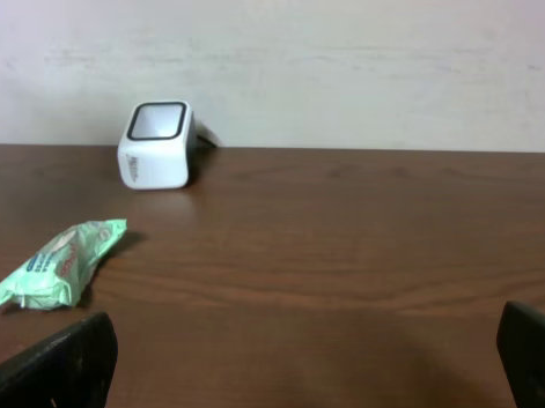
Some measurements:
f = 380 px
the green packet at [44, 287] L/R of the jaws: left
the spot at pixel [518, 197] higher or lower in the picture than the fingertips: higher
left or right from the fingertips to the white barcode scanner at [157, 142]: left
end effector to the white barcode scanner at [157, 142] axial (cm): 39
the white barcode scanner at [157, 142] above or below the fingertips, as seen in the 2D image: above
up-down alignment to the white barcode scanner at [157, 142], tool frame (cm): 5 down
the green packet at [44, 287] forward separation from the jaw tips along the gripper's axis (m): 0.17
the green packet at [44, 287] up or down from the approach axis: down
